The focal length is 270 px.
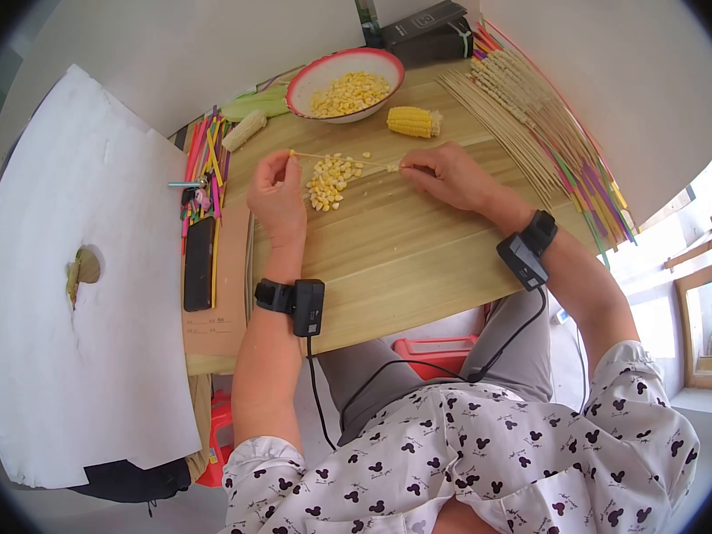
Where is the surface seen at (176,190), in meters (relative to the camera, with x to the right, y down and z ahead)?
(-0.370, -0.157, 0.456)

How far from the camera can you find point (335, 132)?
0.436 metres

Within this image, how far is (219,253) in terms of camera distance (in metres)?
0.421

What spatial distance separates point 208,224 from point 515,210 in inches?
18.94

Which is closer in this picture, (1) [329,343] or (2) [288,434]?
(2) [288,434]

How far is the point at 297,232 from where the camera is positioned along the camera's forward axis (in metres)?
0.331

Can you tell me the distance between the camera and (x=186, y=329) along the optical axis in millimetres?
416

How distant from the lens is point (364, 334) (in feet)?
1.138

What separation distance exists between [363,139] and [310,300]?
282 millimetres

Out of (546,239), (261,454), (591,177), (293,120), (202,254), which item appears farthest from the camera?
(293,120)

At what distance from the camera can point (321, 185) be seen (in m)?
0.406

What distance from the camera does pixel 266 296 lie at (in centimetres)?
32.4

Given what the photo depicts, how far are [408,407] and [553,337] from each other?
2.992 ft

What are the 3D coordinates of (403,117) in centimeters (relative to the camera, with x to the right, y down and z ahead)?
(7.2, -22.9, 36.7)

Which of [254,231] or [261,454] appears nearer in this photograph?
[261,454]

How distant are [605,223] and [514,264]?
0.212m

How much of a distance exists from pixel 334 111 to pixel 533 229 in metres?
0.376

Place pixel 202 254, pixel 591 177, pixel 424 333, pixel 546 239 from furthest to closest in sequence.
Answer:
pixel 424 333 > pixel 202 254 > pixel 591 177 > pixel 546 239

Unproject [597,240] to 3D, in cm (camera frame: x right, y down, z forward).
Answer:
(36.0, -3.9, 28.4)

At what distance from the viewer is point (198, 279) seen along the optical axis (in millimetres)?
414

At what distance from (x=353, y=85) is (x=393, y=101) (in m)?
0.081

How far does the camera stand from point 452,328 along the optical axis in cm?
99.2

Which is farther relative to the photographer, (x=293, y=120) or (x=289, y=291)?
(x=293, y=120)
